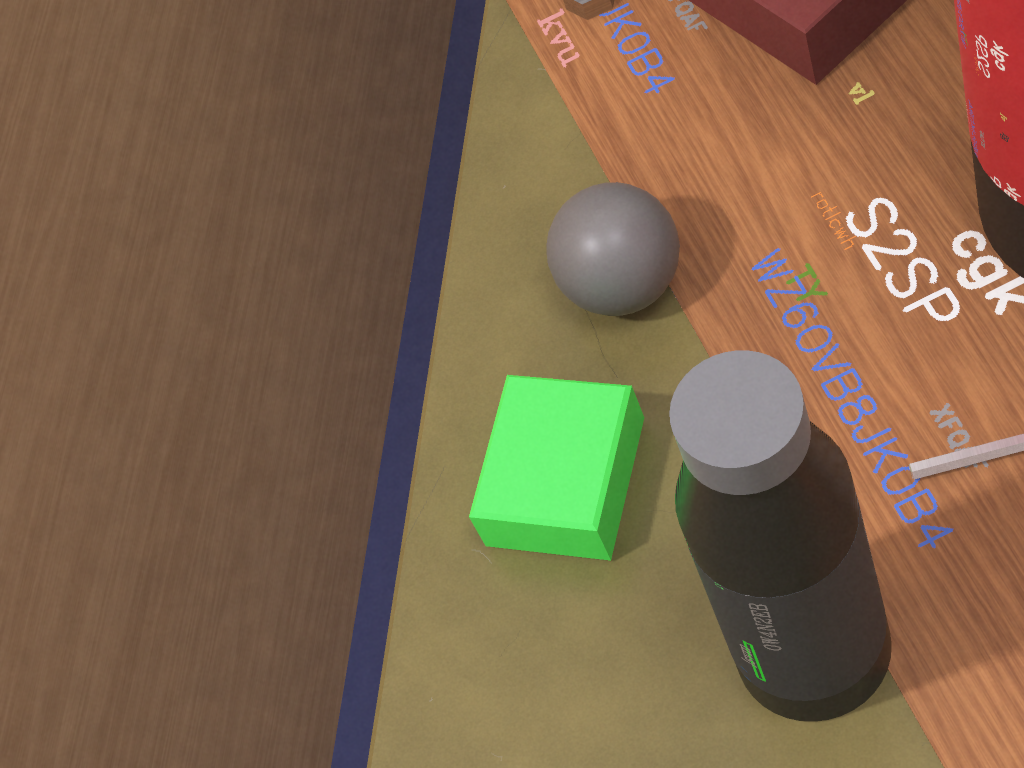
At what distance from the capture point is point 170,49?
1299mm

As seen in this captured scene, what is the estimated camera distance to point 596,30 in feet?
2.409

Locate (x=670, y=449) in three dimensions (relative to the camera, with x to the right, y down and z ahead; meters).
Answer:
(0.046, 0.019, 0.649)

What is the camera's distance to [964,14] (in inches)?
22.35

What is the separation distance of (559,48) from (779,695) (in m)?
0.251

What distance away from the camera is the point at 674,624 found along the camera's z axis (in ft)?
2.036

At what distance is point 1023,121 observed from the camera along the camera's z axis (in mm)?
578

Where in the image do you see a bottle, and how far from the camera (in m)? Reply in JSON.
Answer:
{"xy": [778, 538], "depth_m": 0.510}

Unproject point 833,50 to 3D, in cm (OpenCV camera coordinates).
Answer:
(10.1, -10.4, 69.5)

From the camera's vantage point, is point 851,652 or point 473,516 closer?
point 851,652

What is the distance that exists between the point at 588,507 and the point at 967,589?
0.348ft

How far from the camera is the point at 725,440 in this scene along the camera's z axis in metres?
0.490

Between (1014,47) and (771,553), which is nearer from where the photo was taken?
(771,553)

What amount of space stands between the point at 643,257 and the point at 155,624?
0.685m

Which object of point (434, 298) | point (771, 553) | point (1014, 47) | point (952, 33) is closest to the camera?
point (771, 553)

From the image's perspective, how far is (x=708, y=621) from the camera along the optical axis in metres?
0.618

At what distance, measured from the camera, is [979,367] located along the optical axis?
0.637 metres

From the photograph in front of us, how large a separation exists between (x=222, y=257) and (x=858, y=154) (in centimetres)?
74.1
